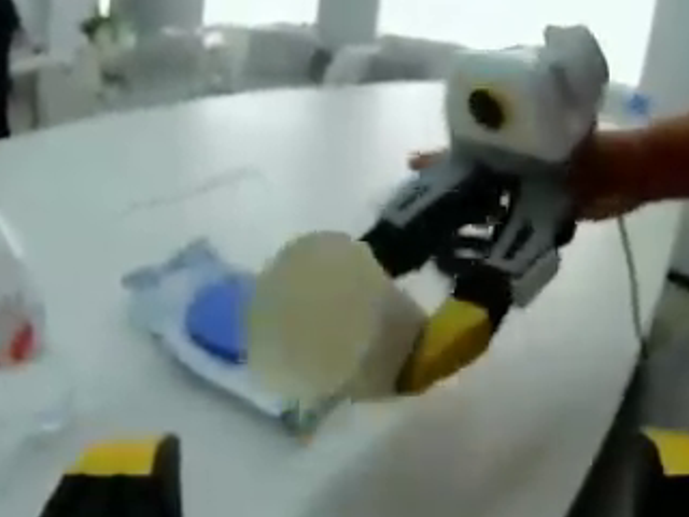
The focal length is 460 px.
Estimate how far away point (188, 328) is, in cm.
32.2
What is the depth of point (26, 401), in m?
0.222
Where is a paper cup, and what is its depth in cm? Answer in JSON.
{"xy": [334, 328], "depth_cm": 16.7}
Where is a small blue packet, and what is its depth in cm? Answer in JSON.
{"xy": [186, 300], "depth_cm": 35.2}
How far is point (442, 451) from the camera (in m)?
0.270
